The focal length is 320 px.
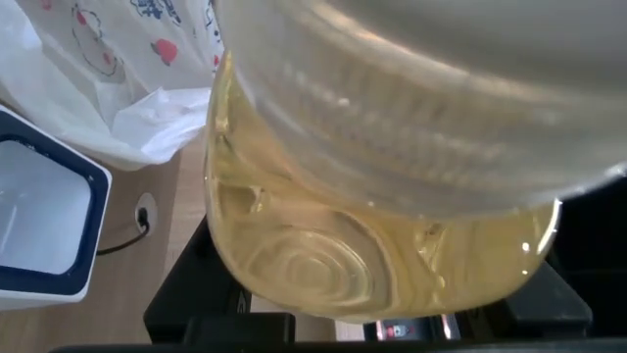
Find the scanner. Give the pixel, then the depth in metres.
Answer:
(39, 226), 0.176 metres

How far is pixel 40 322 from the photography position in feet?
0.771

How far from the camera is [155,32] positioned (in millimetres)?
350

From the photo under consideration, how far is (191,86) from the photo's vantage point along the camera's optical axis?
398mm

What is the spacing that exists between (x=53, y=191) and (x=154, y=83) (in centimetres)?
23.5

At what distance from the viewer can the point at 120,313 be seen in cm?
33.6

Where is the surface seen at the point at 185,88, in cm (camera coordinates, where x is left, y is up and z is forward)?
(15.9, 10.9, 40.1)

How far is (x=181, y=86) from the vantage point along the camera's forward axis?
0.395 m

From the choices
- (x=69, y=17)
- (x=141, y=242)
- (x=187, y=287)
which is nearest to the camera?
(x=187, y=287)

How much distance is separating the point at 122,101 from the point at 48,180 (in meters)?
0.206

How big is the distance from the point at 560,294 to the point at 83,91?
1.246ft

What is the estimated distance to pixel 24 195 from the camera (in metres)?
0.168

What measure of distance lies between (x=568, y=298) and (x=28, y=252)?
230mm

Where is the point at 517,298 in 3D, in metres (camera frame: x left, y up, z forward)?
(-0.045, -0.027, 0.069)

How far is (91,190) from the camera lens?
21.5 centimetres

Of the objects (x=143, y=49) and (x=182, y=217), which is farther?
(x=182, y=217)

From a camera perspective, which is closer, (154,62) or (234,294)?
(234,294)

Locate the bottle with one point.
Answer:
[392, 196]

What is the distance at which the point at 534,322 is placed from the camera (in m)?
0.066
